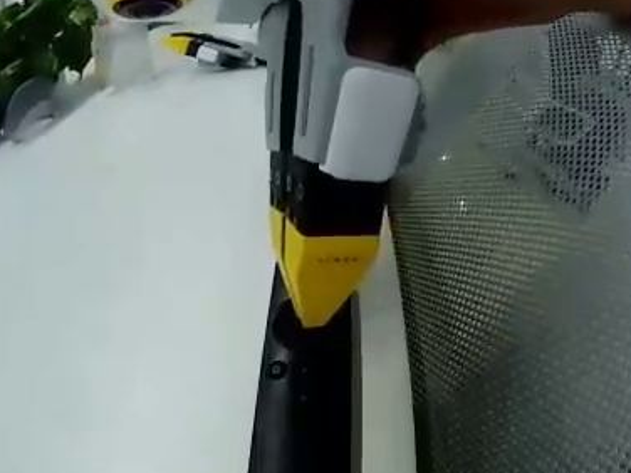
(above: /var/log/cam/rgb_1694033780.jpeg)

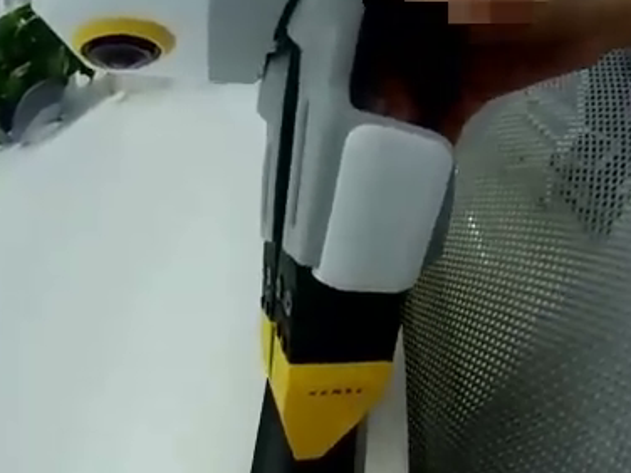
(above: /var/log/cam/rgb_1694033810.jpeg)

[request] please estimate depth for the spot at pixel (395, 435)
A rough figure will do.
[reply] 125 mm
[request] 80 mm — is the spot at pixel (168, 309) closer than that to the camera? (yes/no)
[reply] no
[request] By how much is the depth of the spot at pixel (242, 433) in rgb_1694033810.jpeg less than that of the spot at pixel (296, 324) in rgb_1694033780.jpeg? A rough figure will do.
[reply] 23 mm
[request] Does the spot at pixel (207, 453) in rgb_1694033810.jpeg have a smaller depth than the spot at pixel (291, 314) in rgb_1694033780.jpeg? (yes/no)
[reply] yes
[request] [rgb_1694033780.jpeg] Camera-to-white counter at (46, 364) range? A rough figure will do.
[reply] 140 mm
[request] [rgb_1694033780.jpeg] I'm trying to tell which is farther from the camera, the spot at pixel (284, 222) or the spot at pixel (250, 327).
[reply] the spot at pixel (250, 327)
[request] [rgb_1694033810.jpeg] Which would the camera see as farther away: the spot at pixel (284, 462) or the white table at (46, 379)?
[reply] the white table at (46, 379)
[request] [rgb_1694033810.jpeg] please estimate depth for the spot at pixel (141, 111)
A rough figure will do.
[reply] 404 mm
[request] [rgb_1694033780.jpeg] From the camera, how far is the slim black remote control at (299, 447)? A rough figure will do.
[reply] 113 mm
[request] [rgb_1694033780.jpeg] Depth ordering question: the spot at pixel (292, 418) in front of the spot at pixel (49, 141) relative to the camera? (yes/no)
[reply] yes
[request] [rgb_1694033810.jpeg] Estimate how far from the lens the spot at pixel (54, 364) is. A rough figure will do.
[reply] 142 mm
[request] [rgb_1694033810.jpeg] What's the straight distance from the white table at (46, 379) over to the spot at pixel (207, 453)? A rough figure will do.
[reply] 101 mm
